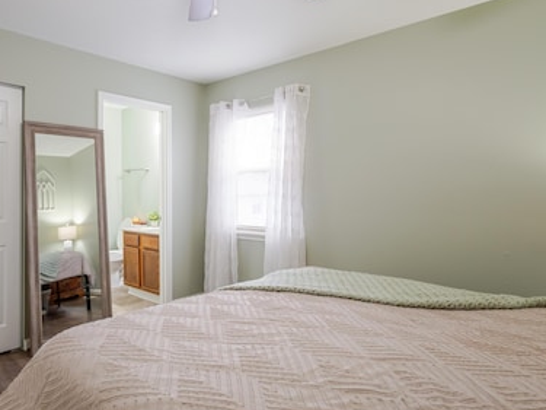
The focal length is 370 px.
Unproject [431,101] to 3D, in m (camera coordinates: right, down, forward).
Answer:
(1.11, -0.76, 2.90)

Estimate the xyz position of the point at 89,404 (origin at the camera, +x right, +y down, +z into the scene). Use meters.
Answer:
(-0.52, 0.56, 0.98)

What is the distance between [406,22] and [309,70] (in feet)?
2.77

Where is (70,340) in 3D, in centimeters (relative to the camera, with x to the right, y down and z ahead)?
(-76, 51, 129)

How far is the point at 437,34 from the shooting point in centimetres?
284

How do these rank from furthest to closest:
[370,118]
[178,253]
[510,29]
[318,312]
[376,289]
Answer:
[178,253] → [370,118] → [510,29] → [376,289] → [318,312]

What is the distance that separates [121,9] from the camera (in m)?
2.31

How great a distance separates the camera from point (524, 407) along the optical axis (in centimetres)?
108

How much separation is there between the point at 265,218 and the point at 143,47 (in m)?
1.93

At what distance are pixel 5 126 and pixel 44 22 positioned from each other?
84 cm

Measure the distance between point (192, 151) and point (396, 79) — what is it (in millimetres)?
2157

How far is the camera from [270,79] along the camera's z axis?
12.0 feet

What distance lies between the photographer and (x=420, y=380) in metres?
1.18

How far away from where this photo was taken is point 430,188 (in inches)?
115

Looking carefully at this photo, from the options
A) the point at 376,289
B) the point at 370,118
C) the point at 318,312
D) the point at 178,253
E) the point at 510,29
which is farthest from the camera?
the point at 178,253

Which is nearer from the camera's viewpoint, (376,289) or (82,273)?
(376,289)

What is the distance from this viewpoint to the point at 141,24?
8.33ft

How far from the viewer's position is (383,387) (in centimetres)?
112

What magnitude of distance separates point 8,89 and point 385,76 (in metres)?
2.97

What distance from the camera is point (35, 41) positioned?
8.72ft

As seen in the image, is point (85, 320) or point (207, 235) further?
point (207, 235)

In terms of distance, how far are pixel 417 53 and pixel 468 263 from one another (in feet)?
5.08

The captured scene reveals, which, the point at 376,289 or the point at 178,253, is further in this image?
the point at 178,253
